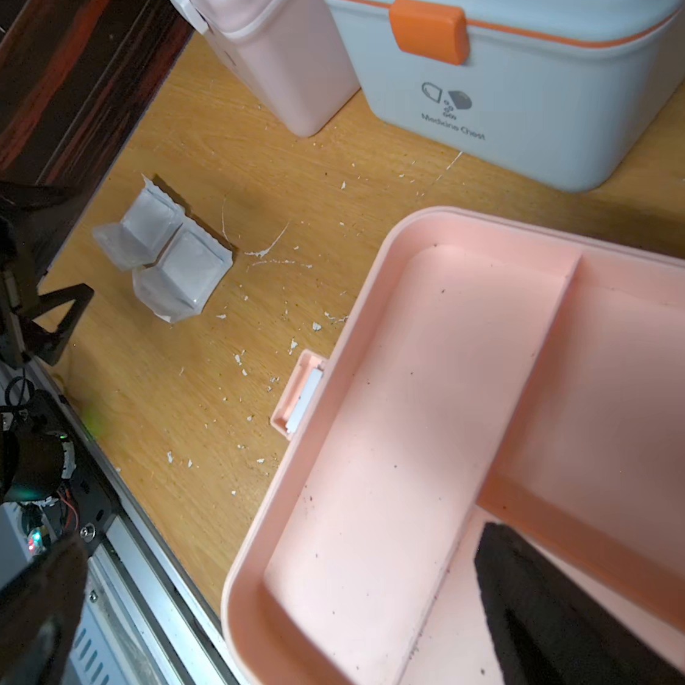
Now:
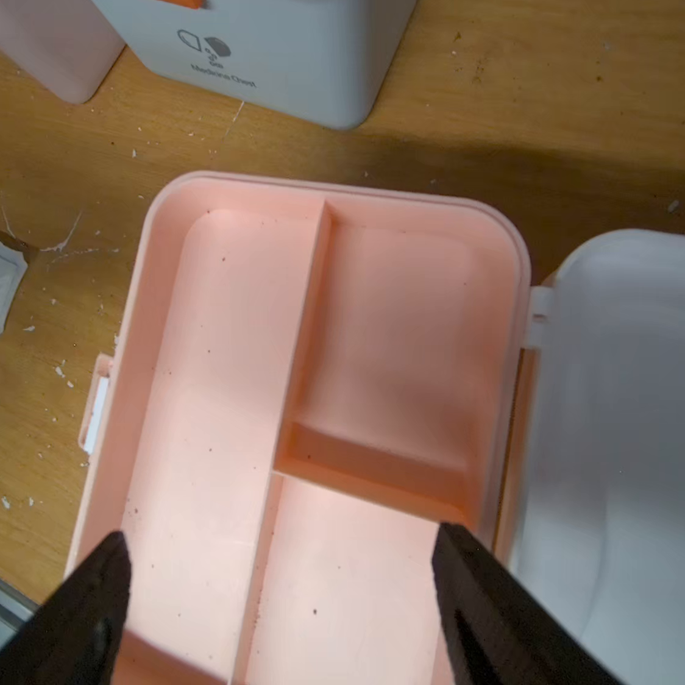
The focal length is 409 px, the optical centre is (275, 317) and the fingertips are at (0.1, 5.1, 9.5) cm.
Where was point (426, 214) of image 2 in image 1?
out of view
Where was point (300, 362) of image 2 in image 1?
[521, 412]
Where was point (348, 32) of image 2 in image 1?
[616, 97]
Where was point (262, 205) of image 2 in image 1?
[501, 248]
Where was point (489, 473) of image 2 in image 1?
out of view
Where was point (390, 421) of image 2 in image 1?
[616, 503]
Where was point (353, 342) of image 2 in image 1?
[577, 408]
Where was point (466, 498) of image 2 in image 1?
out of view
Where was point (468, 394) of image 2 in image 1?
out of view
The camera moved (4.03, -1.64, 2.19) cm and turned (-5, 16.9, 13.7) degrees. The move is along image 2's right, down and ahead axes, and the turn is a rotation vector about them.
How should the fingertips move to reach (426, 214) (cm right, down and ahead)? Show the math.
In image 1: out of view, so can't triangulate
Estimated depth ≈ 16.2 cm
Right of the camera ≈ 5.9 cm
Down from the camera ≈ -3.8 cm
From the fingertips = (right, down, depth) − fingertips = (5.9, -3.8, 16.2) − (0.1, 5.1, 9.5) = (5.8, -8.9, 6.7) cm
Is that point where the fingertips would close? no
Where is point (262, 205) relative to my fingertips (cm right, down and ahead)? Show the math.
In image 1: (501, 248)
Lens distortion: small
With the camera's turn undone = (501, 248) rotated by (5, -16.9, -13.7) degrees = (342, 185)
Shift in x = 342 − 262 = 80 px
Pixels from centre = 342 − 275 = 67 px
Depth = (focal length × move right − pixels from centre × move ahead) ÷ shift = (409 × 4.03 − 67 × 2.19) ÷ 80 = (1648.27 − 146.73) ÷ 80 = 1501.54 ÷ 80 = 18.8 cm
Right of the camera ≈ -0.6 cm
Down from the camera ≈ -4.8 cm
From the fingertips = (right, down, depth) − fingertips = (-0.6, -4.8, 18.8) − (0.1, 5.1, 9.5) = (-0.7, -9.9, 9.3) cm
Is that point where the fingertips would close? no
